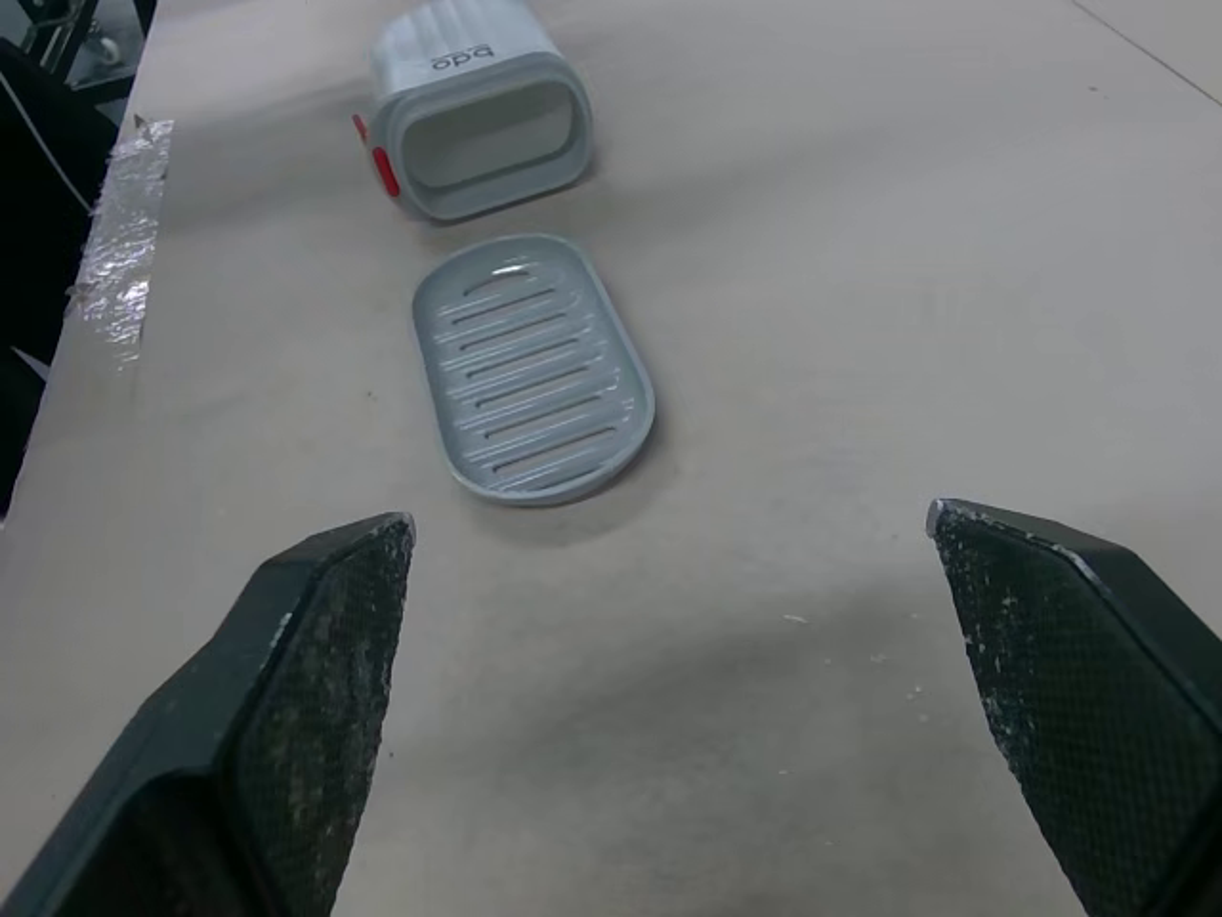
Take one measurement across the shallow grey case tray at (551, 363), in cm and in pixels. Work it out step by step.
Real size: about 5.4 cm
Opposite edges: (433, 403), (627, 338)
Apparent size = sqrt((627 - 433)^2 + (403 - 338)^2) = 205 px
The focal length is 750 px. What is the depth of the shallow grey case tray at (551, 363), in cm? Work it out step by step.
Distance from the camera = focal length * real size / apparent size = 750 * 5.4 / 205 = 19.8 cm
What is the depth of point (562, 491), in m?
0.172
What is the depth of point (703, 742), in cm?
13.9
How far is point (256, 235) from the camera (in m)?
0.261
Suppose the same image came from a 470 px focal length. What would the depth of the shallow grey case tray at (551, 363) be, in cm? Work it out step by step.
Distance from the camera = focal length * real size / apparent size = 470 * 5.4 / 205 = 12.4 cm
